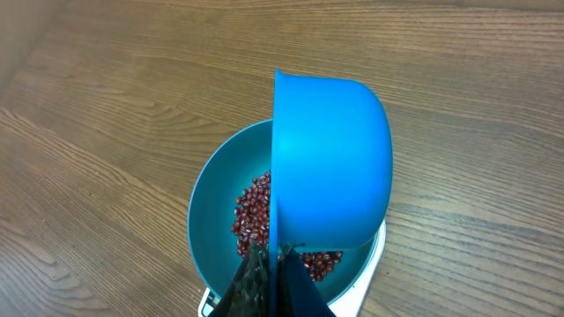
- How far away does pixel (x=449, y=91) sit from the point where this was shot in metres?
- 0.332 m.
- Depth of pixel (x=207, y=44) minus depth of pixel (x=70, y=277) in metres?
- 0.087 m.
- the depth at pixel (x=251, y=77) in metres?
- 0.437 m.
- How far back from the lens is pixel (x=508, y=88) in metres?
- 0.311 m.
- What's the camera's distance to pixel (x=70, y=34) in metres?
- 0.667 m.
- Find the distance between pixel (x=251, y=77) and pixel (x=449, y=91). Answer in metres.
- 0.267 m.
